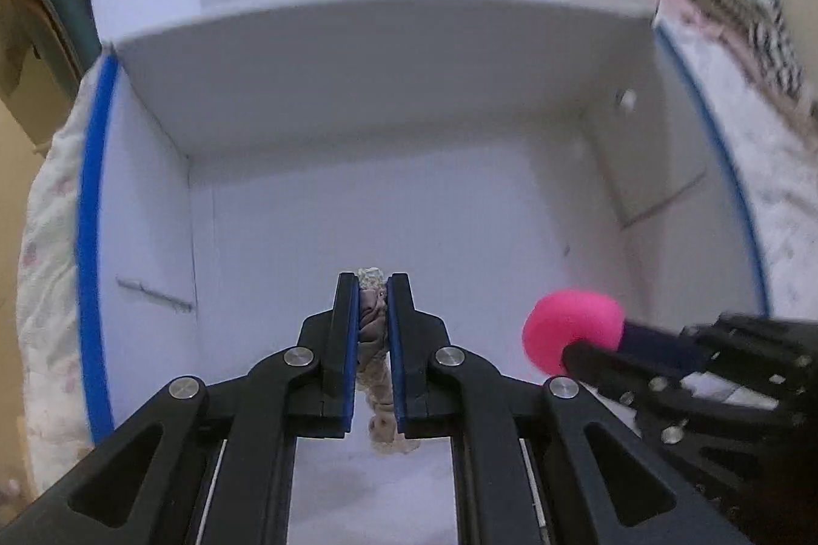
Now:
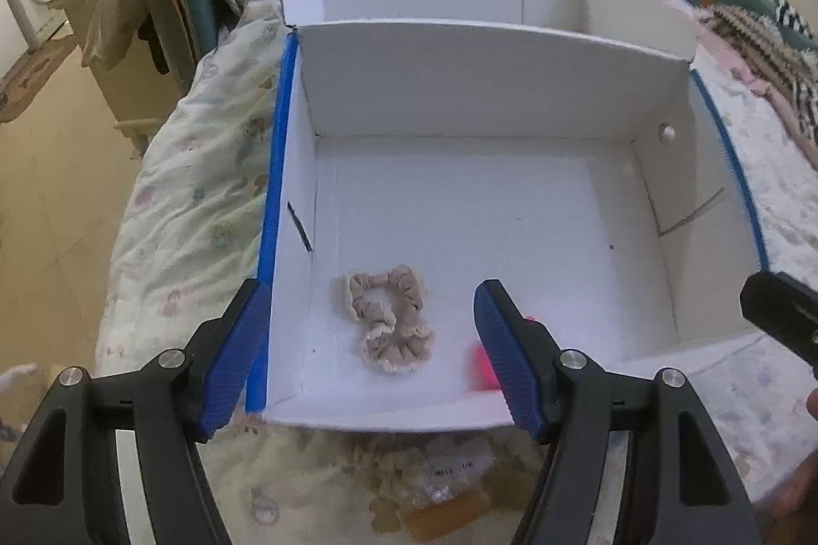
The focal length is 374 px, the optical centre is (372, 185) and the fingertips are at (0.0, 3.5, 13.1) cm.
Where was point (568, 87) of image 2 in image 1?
[490, 59]
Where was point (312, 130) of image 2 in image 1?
[175, 153]
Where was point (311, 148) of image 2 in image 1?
[174, 178]
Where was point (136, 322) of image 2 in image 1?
[47, 398]
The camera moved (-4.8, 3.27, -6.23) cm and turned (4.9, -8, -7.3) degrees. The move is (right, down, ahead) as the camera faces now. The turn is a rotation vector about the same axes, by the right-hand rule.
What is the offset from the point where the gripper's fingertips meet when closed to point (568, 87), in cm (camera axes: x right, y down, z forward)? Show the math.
In image 1: (490, 59)
Lens distortion: too large to triangulate
Depth by eye ≈ 27.0 cm
Right of the camera ≈ 16.1 cm
Down from the camera ≈ -8.0 cm
From the fingertips = (right, down, depth) − fingertips = (16.1, -8.0, 27.0) − (0.0, 3.5, 13.1) = (16.1, -11.5, 13.9) cm
Would the fingertips close on that exact spot? no
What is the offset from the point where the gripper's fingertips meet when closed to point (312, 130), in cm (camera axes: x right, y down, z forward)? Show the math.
In image 1: (175, 153)
Lens distortion: too large to triangulate
Depth by eye ≈ 30.6 cm
Right of the camera = (x − centre x) × depth / focal length = (312 − 372) × 30.6 / 374 = -4.9 cm
Down from the camera = (y − centre y) × depth / focal length = (130 − 185) × 30.6 / 374 = -4.5 cm
From the fingertips = (right, down, depth) − fingertips = (-4.9, -4.5, 30.6) − (0.0, 3.5, 13.1) = (-4.9, -8.0, 17.5) cm
Would the fingertips close on that exact spot? no
